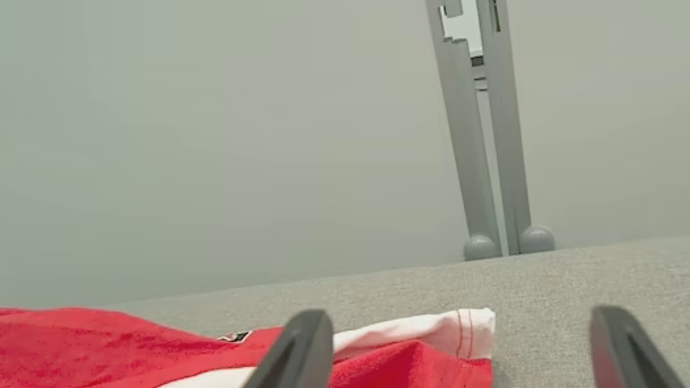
depth reading for the spot at pixel (180,190) (millimeters)	839
the spot at pixel (8,144) depth estimate (millimeters)	867
true distance the spot at pixel (101,74) to the spot at pixel (197,358) (millimeters)	563
d(the spot at pixel (8,144), the spot at pixel (180,190)) (millimeters)	218
camera proximity the spot at pixel (142,11) vs the spot at pixel (197,358)	spot at pixel (197,358)
depth reading for the spot at pixel (287,154) (millimeters)	790
the spot at pixel (590,126) compared to the spot at pixel (101,74), nearer	spot at pixel (590,126)
straight-line distance the spot at pixel (287,154) to the spot at pixel (590,126) (millimeters)	349
